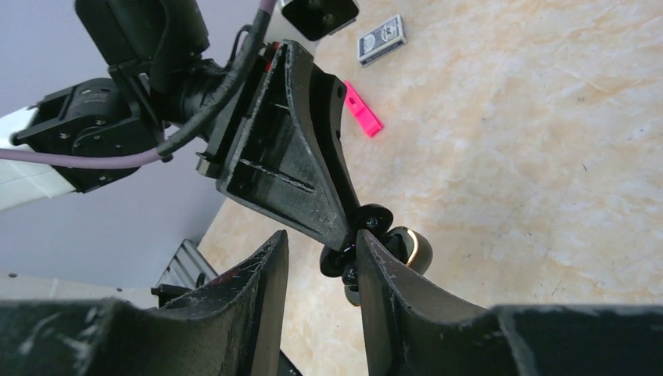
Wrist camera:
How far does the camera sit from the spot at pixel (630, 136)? 0.322 m
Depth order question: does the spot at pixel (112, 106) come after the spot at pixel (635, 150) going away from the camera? No
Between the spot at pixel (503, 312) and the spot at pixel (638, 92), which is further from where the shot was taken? The spot at pixel (638, 92)
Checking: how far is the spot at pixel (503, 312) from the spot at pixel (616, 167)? 0.383 m
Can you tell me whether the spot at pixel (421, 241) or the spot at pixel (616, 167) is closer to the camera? The spot at pixel (421, 241)
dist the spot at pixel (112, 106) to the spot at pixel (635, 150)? 0.451 m
